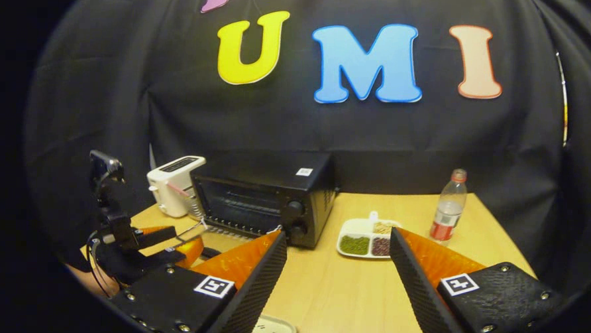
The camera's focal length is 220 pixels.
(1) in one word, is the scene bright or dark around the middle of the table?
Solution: bright
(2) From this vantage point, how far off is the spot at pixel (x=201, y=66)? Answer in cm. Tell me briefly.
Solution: About 75.9 cm from the camera.
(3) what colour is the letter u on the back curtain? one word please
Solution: yellow
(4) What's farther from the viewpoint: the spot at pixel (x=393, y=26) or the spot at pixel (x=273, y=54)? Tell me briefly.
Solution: The more distant is the spot at pixel (x=273, y=54).
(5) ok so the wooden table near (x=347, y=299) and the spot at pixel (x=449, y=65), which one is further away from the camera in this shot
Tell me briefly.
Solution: It's the spot at pixel (x=449, y=65).
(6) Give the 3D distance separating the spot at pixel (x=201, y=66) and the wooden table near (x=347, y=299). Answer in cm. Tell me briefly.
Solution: Best guess: 101.1 cm.
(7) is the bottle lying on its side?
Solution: no, it's standing upright.
